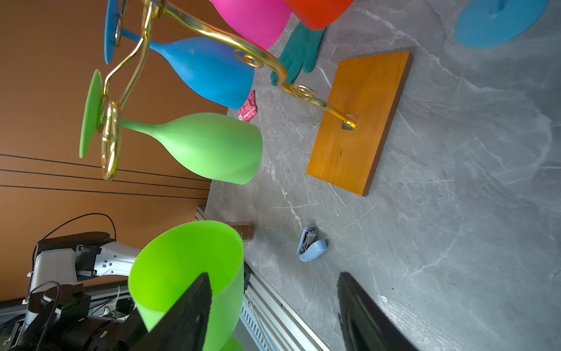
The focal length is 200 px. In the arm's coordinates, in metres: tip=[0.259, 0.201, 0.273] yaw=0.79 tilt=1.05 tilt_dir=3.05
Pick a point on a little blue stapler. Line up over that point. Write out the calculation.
Little blue stapler: pixel (313, 246)
Where the gripper would land: (415, 245)
Gap right in the picture ~ -0.150 m
Gap up in the picture ~ -0.008 m
Picture right, in the arm's axes = (cos(yaw), sin(yaw)) = (cos(0.79), sin(0.79)) = (0.704, 0.710)
Picture up, in the arm's axes = (-sin(yaw), cos(yaw)) = (-0.710, 0.704)
Move = gap right * picture right + gap up * picture up = -0.150 * (0.704, 0.710) + (-0.008) * (-0.710, 0.704) = (-0.100, -0.112) m
Goal = tip + move = (0.259, 0.201) + (-0.100, -0.112) = (0.159, 0.089) m
Length of the move = sqrt((-0.100)**2 + (-0.112)**2) = 0.150 m
Lined up before moving (within 0.02 m)? 0.150 >= 0.02, so no
